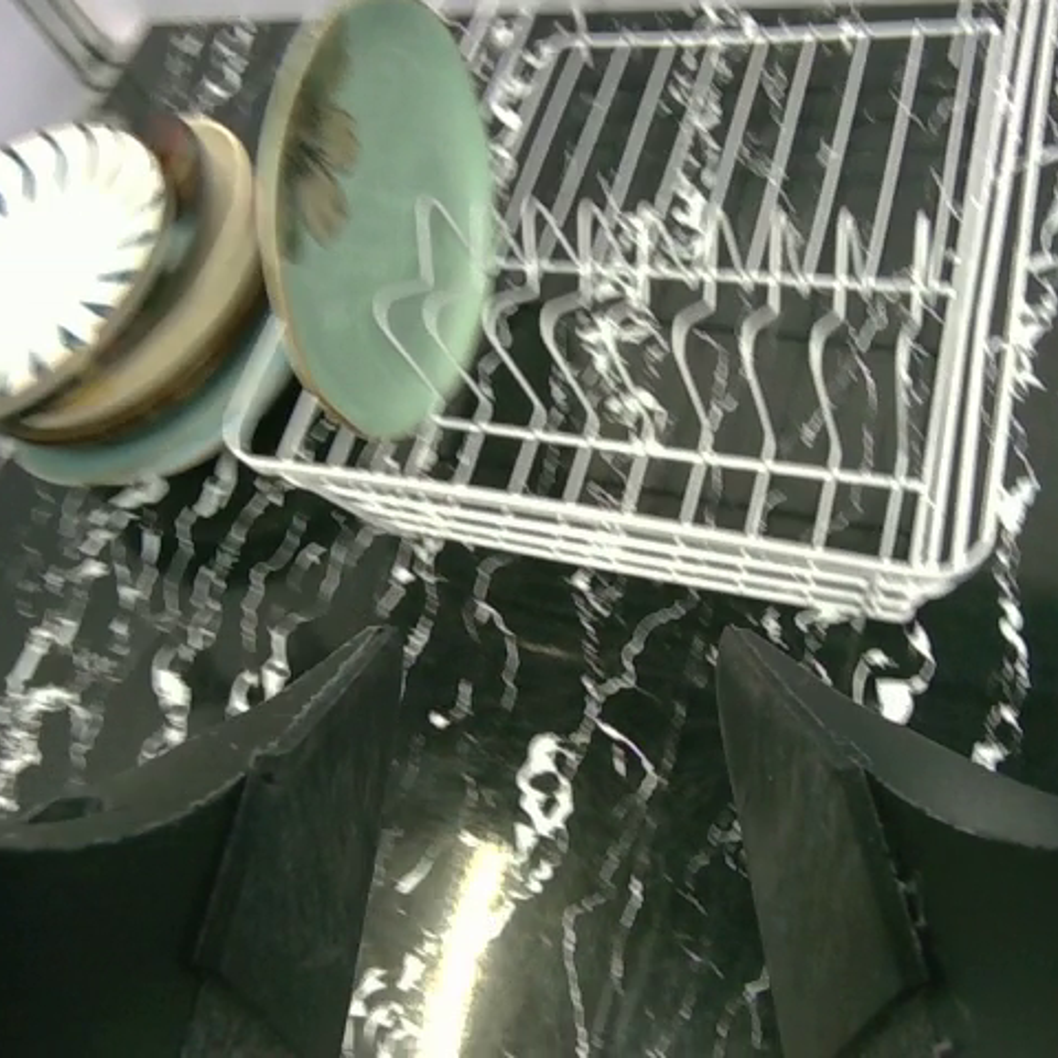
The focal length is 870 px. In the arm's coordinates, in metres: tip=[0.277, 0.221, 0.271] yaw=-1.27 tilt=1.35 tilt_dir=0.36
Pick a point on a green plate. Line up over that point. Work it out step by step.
Green plate: pixel (373, 148)
Going straight down, the gripper lands at: (717, 843)
Offset right in the picture ≈ -0.115 m
Offset up in the picture ≈ 0.286 m
Picture right, in the arm's axes = (cos(yaw), sin(yaw)) = (cos(-1.27), sin(-1.27)) = (0.296, -0.955)
Picture up, in the arm's axes = (-sin(yaw), cos(yaw)) = (0.955, 0.296)
Move = offset right × picture right + offset up × picture up = -0.115 × (0.296, -0.955) + 0.286 × (0.955, 0.296) = (0.239, 0.194) m
Goal = tip + move = (0.277, 0.221) + (0.239, 0.194) = (0.516, 0.415) m
Distance to move = √(0.239² + 0.194²) = 0.308 m
Lined up before moving (within 0.02 m)? 0.308 ≥ 0.02, so no
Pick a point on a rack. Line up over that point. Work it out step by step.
Rack: pixel (741, 384)
Going straight down, the gripper lands at: (717, 843)
Offset right in the picture ≈ 0.032 m
Offset up in the picture ≈ 0.229 m
Picture right, in the arm's axes = (cos(yaw), sin(yaw)) = (cos(-1.27), sin(-1.27)) = (0.296, -0.955)
Picture up, in the arm's axes = (-sin(yaw), cos(yaw)) = (0.955, 0.296)
Move = offset right × picture right + offset up × picture up = 0.032 × (0.296, -0.955) + 0.229 × (0.955, 0.296) = (0.228, 0.037) m
Goal = tip + move = (0.277, 0.221) + (0.228, 0.037) = (0.505, 0.258) m
Distance to move = √(0.228² + 0.037²) = 0.231 m
Lined up before moving (within 0.02 m)? 0.231 ≥ 0.02, so no
